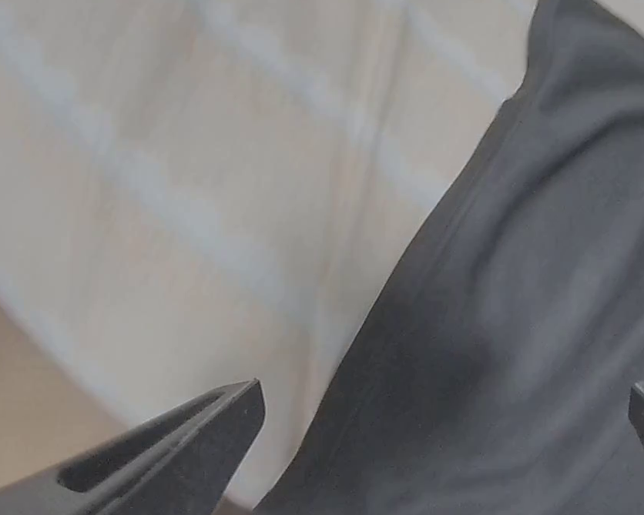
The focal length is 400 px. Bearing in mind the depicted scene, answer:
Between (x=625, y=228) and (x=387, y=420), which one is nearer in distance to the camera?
(x=387, y=420)

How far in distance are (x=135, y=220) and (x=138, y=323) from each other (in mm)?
39

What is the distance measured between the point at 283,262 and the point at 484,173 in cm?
10.4

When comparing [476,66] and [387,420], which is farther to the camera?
[476,66]

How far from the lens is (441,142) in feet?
0.595

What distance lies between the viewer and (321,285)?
0.166 meters

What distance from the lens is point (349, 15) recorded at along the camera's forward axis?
0.594ft

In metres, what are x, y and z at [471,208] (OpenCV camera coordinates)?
(0.069, -0.023, 0.178)

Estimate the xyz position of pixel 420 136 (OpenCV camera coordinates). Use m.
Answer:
(0.045, -0.057, 0.180)

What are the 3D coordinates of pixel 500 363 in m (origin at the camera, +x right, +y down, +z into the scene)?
(0.078, 0.051, 0.169)

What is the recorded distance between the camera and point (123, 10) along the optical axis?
16.3 cm

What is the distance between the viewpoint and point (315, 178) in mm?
170

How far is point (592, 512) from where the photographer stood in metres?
0.164

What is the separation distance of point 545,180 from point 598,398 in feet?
0.401

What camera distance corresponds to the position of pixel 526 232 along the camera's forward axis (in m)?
0.179

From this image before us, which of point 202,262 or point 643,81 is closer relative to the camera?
point 202,262

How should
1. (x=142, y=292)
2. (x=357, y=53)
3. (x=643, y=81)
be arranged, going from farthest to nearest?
1. (x=643, y=81)
2. (x=357, y=53)
3. (x=142, y=292)

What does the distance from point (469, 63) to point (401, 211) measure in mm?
96

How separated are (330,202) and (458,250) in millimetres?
62

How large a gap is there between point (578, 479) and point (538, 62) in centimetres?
23.9

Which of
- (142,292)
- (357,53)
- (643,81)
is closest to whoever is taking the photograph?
(142,292)

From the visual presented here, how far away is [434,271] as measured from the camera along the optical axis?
17.1 centimetres

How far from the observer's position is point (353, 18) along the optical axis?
181 millimetres
